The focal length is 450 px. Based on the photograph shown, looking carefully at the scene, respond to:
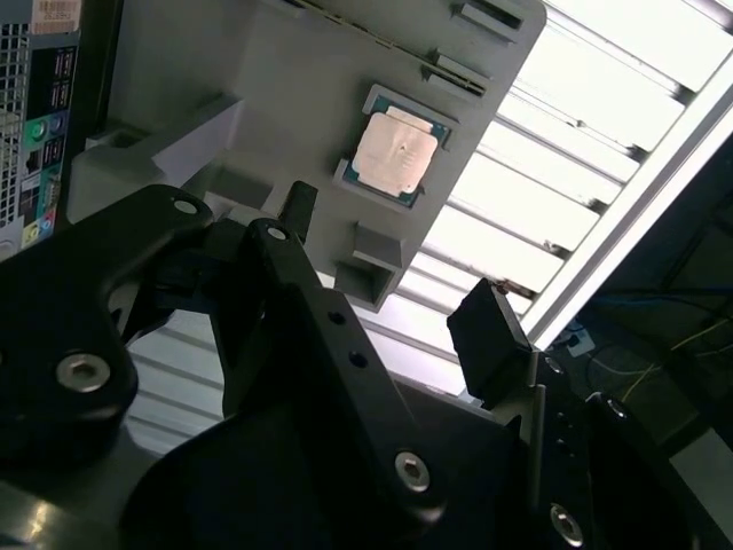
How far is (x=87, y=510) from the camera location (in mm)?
51

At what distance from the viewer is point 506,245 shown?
12.75 inches

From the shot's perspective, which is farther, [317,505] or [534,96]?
[534,96]

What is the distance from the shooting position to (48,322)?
6.1 cm

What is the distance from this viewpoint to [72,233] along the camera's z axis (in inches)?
3.09

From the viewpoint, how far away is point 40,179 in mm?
266

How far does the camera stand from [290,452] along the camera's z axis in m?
0.067

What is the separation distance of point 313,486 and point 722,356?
174.8 centimetres

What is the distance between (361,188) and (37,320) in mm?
237

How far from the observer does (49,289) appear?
0.066m

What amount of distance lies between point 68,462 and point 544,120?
0.295m

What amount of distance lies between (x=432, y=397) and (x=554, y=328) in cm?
30.1

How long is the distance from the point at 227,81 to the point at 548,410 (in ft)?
0.835

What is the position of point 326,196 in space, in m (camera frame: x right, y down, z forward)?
(-0.025, -0.051, 0.301)

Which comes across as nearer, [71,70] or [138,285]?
[138,285]

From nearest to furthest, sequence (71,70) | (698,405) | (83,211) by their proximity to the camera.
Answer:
(83,211), (71,70), (698,405)

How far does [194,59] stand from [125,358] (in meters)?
0.250

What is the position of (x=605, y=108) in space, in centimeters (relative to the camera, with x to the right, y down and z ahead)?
(14.8, -10.1, 27.6)

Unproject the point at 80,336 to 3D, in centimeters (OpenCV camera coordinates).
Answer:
(-3.9, 0.9, 6.1)

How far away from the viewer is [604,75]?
0.267 m

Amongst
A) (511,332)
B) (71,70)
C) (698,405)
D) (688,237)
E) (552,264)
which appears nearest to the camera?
(511,332)

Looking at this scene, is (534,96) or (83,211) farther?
(534,96)

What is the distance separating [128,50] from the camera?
25.9 centimetres
